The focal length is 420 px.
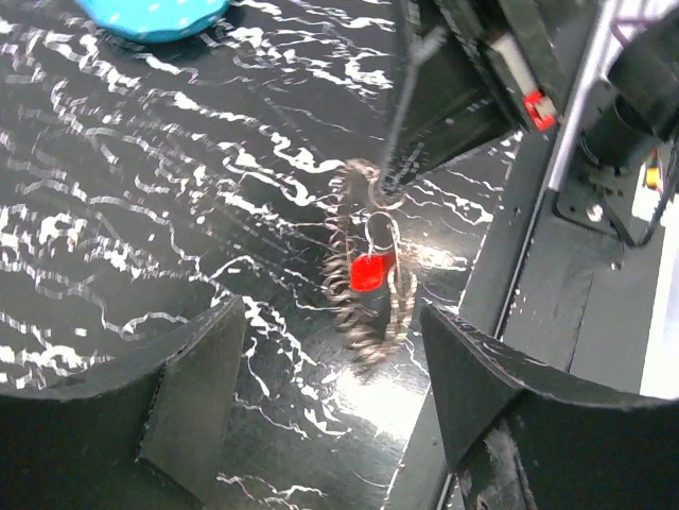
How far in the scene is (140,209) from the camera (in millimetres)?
404

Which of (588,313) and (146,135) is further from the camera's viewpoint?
(146,135)

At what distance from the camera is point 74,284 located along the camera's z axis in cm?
37.2

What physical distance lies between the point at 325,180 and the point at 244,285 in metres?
0.134

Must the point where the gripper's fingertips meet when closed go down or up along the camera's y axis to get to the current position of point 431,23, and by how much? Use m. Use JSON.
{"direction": "up", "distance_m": 0.120}

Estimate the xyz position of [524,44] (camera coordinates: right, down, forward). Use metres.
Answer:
(0.074, -0.086, 0.165)

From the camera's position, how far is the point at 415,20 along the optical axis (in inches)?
6.69

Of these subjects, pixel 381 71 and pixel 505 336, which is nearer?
pixel 505 336

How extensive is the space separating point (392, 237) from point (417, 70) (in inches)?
8.67

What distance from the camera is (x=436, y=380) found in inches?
5.05

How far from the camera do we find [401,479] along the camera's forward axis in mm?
316

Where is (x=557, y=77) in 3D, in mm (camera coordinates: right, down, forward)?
(93, -78, 175)

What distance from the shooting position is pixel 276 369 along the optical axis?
1.135 feet

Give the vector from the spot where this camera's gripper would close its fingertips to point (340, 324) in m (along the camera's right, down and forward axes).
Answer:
(0.001, 0.038, 0.213)

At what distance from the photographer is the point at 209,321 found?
0.120 metres

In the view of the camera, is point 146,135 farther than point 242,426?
Yes

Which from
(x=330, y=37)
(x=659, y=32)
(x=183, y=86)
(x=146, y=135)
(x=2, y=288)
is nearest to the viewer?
(x=659, y=32)

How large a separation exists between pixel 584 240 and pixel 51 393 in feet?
1.423

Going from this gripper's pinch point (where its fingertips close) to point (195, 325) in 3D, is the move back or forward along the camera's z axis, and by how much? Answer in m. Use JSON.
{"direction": "back", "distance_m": 0.032}

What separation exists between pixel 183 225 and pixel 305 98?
197 mm

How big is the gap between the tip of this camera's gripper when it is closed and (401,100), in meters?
0.112

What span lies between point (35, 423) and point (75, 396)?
1.5 cm

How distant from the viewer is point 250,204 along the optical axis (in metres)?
0.408

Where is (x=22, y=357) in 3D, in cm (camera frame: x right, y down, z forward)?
(-26.9, 8.3, 34.5)

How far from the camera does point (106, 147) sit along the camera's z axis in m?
0.433

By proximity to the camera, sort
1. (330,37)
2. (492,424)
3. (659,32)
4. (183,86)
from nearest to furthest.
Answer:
(492,424)
(659,32)
(183,86)
(330,37)

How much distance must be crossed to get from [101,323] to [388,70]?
15.91 inches
